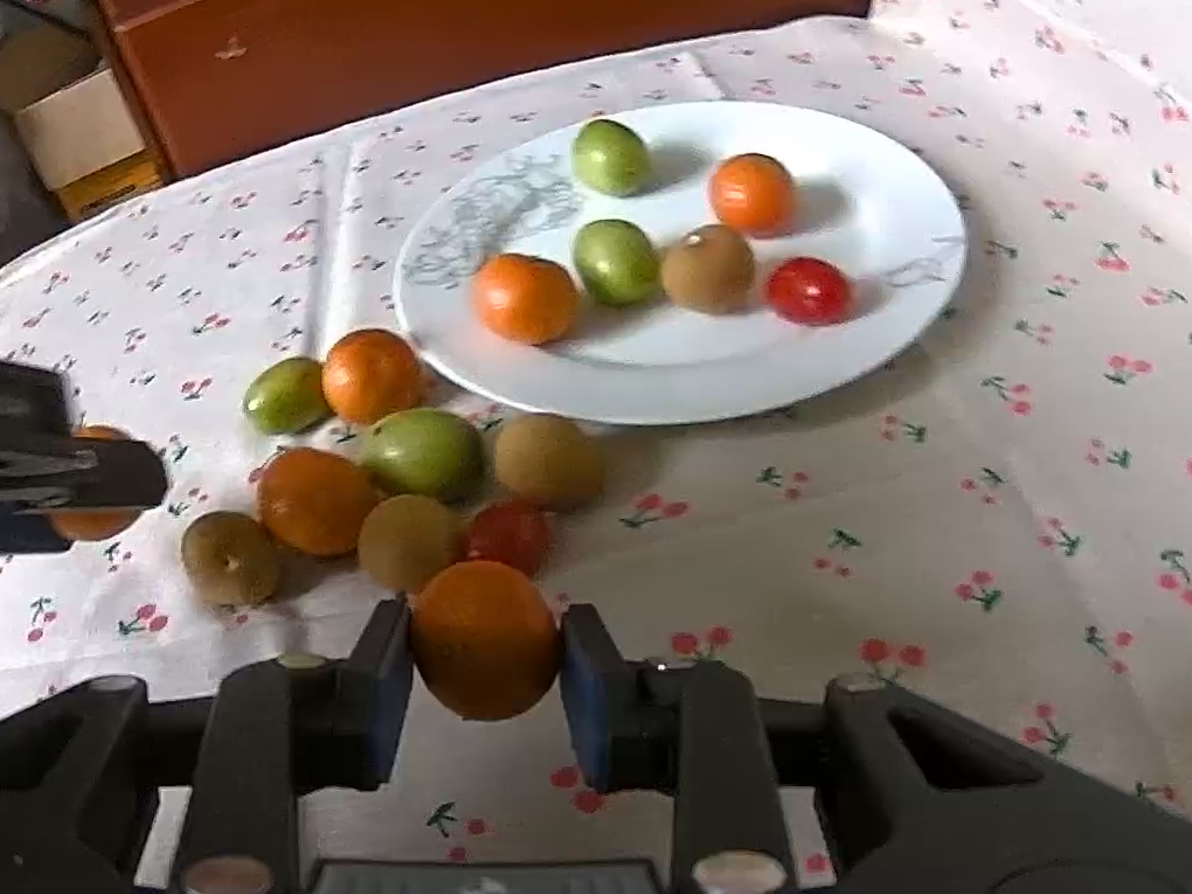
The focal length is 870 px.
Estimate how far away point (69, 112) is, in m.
0.57
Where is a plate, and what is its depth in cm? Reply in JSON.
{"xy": [879, 215], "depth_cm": 28.9}
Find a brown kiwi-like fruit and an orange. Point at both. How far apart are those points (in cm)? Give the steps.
Brown kiwi-like fruit: pixel (711, 268), depth ≈ 26.0 cm
Orange: pixel (522, 295), depth ≈ 27.1 cm
Offset across the image ≈ 5.9 cm
Depth offset = 27.1 − 26.0 = 1.1 cm
Total distance = √(offset across the image² + depth offset²) = √(5.9² + 1.1²) = 6.0 cm
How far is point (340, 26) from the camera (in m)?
0.43
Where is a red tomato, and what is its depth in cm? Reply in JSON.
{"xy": [808, 289], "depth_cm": 24.8}
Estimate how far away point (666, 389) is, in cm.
24.6
